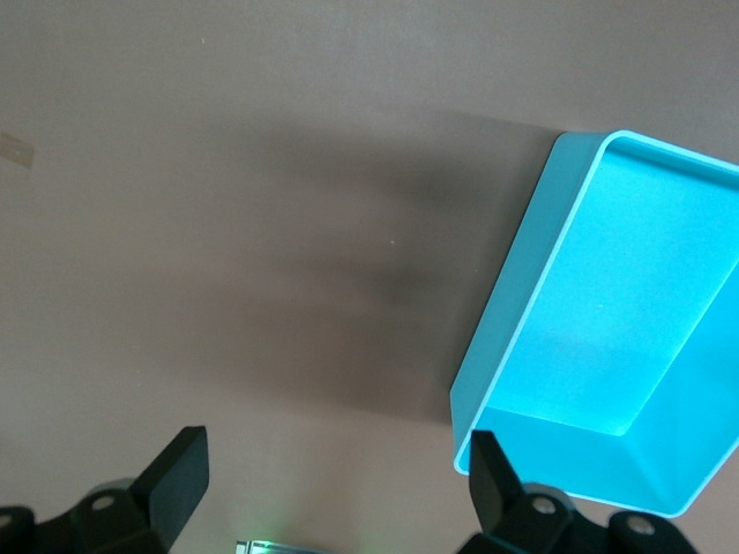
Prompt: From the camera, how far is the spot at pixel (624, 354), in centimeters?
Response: 47.9 cm

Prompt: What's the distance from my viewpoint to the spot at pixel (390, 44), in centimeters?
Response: 36.7 cm

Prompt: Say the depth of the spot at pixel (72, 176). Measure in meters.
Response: 0.414 m

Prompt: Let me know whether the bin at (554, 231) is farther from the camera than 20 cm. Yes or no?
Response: Yes

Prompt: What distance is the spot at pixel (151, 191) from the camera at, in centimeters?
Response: 41.9 cm

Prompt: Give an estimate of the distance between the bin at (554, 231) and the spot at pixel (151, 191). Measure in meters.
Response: 0.358 m

